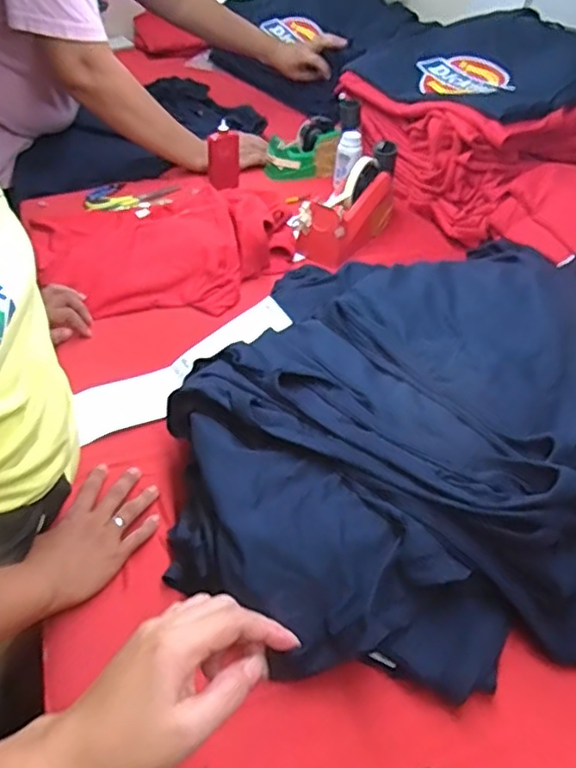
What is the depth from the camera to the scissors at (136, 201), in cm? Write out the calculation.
Edge pixels: (87, 195), (178, 190)
Actual size parallel to the image plane: about 16.1 cm
Size in pixels = sqrt((178 - 87)^2 + (195 - 190)^2) = 91 px
Focal length: about 620 px
Distance = focal length * actual size / size in pixels = 620 * 16.1 / 91 = 109.7 cm
